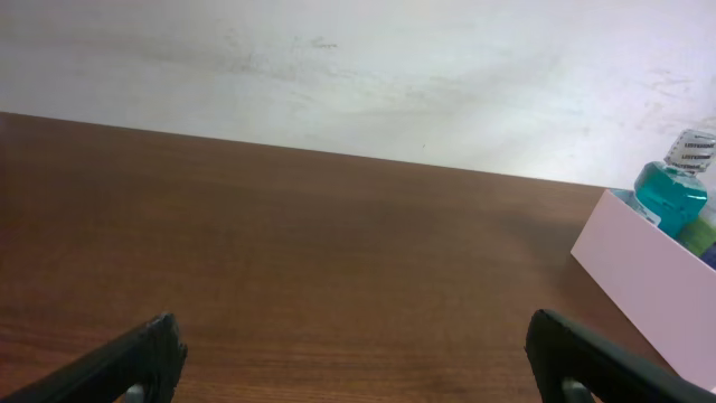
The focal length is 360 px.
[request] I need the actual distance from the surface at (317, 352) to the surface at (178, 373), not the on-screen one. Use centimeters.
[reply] approx. 20.2 centimeters
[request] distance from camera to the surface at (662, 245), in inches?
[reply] approx. 13.1 inches
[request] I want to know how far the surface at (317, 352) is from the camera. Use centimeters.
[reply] approx. 28.3 centimeters
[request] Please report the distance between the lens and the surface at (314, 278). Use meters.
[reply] approx. 0.353 meters
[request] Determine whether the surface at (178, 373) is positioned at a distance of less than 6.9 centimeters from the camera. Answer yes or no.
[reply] no
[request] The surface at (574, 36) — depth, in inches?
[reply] approx. 21.1 inches
